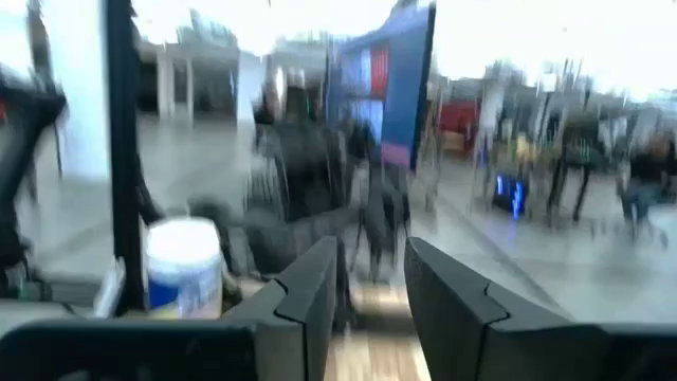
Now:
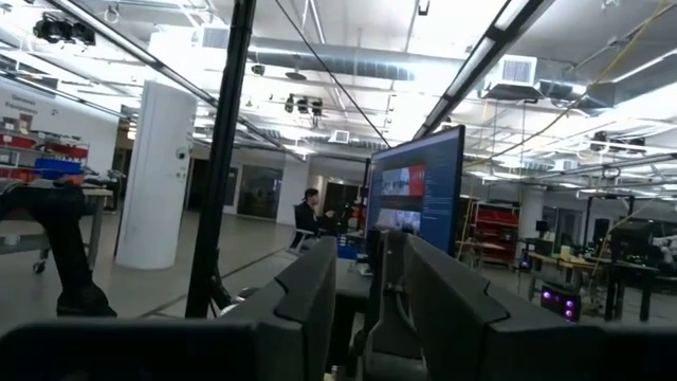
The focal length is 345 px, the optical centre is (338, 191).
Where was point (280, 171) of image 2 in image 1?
[236, 61]
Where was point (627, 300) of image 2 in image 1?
[568, 186]
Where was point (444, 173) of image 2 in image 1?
[411, 61]
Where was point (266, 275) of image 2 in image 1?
[228, 177]
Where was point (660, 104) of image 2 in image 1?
out of view
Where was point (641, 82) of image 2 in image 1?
out of view
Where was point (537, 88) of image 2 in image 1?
out of view
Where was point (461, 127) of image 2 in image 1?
[433, 3]
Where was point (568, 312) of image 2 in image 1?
[516, 199]
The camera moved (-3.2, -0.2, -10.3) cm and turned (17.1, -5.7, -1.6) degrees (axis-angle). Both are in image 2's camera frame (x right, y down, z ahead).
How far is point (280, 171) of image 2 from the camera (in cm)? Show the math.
Match in image 1: (236, 61)
Lens distortion: small
With the camera's turn undone = (236, 61) rotated by (-17.1, 5.7, 1.6) degrees = (280, 169)
Disparity in y = 169 - 171 = -2 px, too small to triangulate
Estimated depth ≈ 590.2 cm
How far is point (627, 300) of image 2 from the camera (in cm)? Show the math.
Match in image 1: (568, 186)
Lens distortion: small
With the camera's turn undone = (568, 186) rotated by (-17.1, 5.7, 1.6) degrees = (633, 304)
Disparity in x = 633 - 627 = 6 px, too small to triangulate
Estimated depth ≈ 432.5 cm
